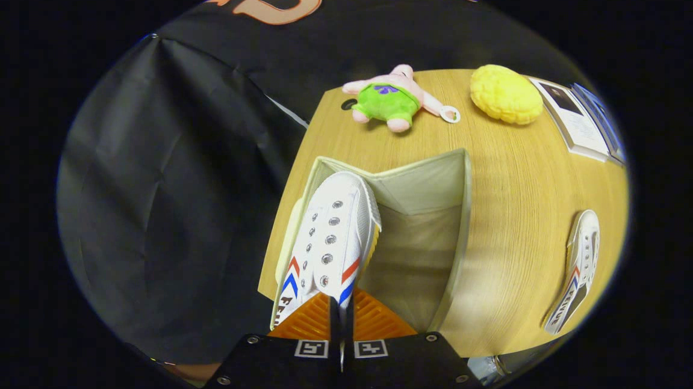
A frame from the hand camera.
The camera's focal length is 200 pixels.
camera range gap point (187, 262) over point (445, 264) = 147 mm.
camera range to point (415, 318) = 253 mm.
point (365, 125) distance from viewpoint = 465 mm.
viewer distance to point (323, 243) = 139 mm.
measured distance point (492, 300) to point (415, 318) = 139 mm.
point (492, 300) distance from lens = 207 mm.
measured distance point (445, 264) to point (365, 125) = 395 mm.
